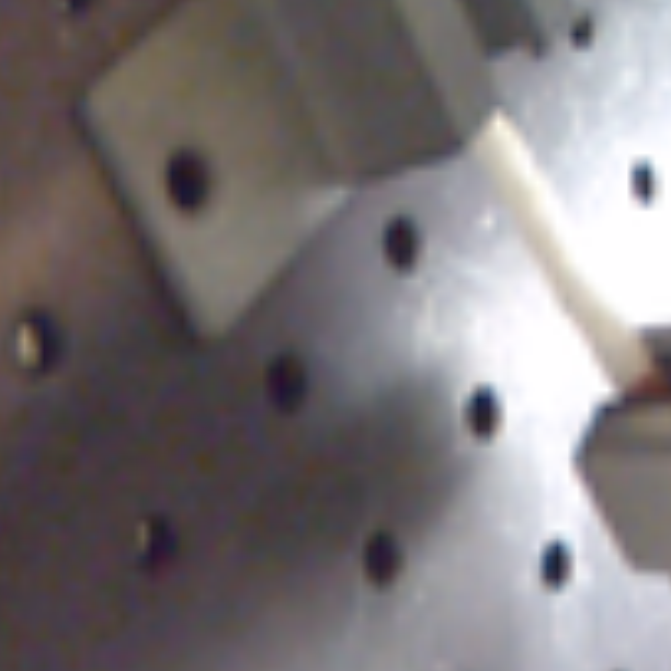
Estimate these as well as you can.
Prompt: Estimate the distance from the camera to pixel (192, 64). (Unit: inches) Digits only.
Response: 5

Prompt: Between pixel (4, 389) and pixel (320, 261), which is at greater depth?
Response: pixel (320, 261)

Prompt: quick check: pixel (419, 192) or pixel (370, 54) closer to cam?
Response: pixel (370, 54)

Prompt: depth of pixel (222, 54)
(Unit: inches) Digits only.
Response: 5

Prompt: Is it more than 3 in from the camera to pixel (192, 340)?
Response: Yes.

Prompt: Any idea how far pixel (320, 261) is from pixel (4, 389)? (Unit: inches) Digits only.
Response: 2

